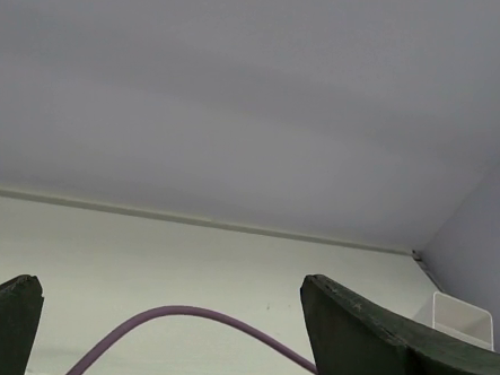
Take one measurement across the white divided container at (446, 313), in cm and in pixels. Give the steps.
Real span ≈ 10.5 cm
Edge pixels: (423, 304), (492, 333)
Span in pixels = √((492 - 423)² + (333 - 304)²) = 75 px
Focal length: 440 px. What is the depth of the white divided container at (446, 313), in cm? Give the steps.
Depth = focal length × real span / span in pixels = 440 × 10.5 / 75 = 61.6 cm
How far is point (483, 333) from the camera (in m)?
0.645
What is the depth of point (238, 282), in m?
0.738
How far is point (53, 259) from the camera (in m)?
0.644
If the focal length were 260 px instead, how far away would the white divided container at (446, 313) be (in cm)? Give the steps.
Depth = focal length × real span / span in pixels = 260 × 10.5 / 75 = 36.4 cm
